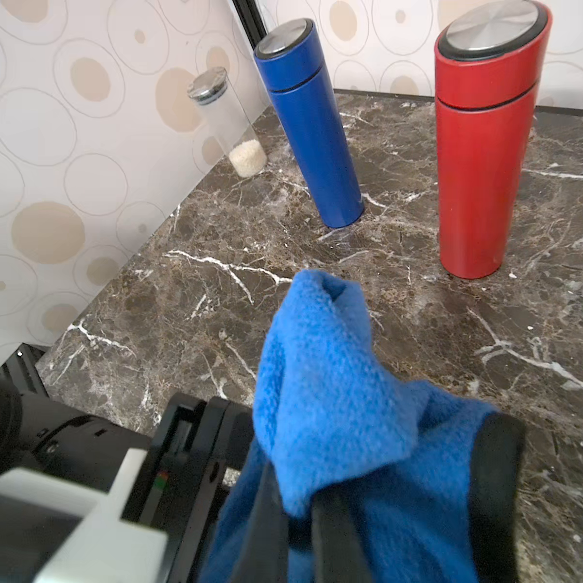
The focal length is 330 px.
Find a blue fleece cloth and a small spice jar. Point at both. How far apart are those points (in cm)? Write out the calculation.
Blue fleece cloth: at (375, 432), depth ≈ 7.3 cm
Small spice jar: at (213, 94), depth ≈ 48.9 cm
Gap in the image plane ≈ 33.7 cm
Depth gap = 48.9 − 7.3 = 41.6 cm
Distance = √(gap in the image plane² + depth gap²) = √(33.7² + 41.6²) = 53.5 cm
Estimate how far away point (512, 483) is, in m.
0.085
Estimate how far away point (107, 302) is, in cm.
57.1
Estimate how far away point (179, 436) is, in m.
0.141
